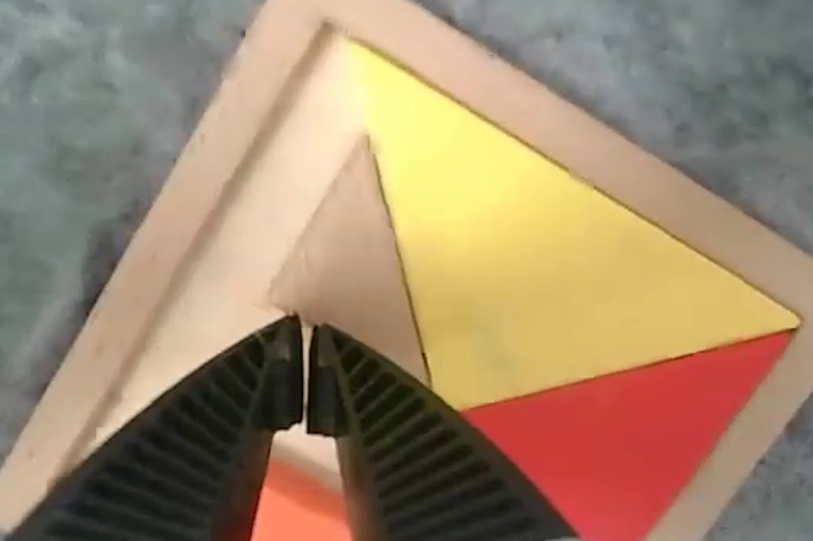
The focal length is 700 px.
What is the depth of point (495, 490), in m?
0.09
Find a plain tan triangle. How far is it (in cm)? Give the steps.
Pixel: (339, 279)
Opposite edges: (271, 290), (398, 259)
Size in the image = √((398 - 271)² + (290 - 259)²) = 131 px
Physical size ≈ 2.4 cm
Depth = focal length · physical size / size in the image = 700 · 2.4 / 131 = 12.8 cm
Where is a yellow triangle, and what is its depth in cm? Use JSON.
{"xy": [543, 286], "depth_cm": 12.6}
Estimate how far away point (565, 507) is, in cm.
13.3
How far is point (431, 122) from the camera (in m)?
0.12
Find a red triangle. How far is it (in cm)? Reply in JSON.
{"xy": [613, 445], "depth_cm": 13.1}
